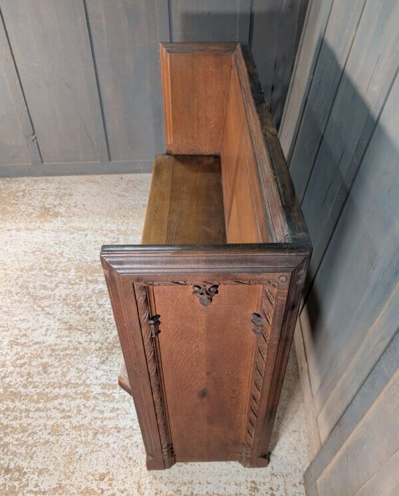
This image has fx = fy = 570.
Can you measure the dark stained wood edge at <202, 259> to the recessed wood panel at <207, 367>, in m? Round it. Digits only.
0.4

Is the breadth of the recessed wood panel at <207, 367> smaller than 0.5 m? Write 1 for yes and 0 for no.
1

